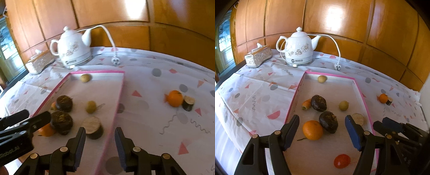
<question>Of the two, the pink-rimmed white tray seen at [115, 114] and the white floral electric kettle seen at [74, 51], which is closest to the camera?</question>
<answer>the pink-rimmed white tray</answer>
<question>whether pixel [155, 93] is farther from the viewer than the patterned cloth seen at [177, 136]
Yes or no?</question>
<answer>Yes</answer>
<question>In terms of depth, which comes first from the camera: pixel [101, 164] or pixel [68, 23]?</question>
<answer>Pixel [101, 164] sits closer.</answer>
<question>What's the distance to pixel [156, 106] from the camera position? I need it in metres.</question>
<answer>It's about 0.211 m away.</answer>
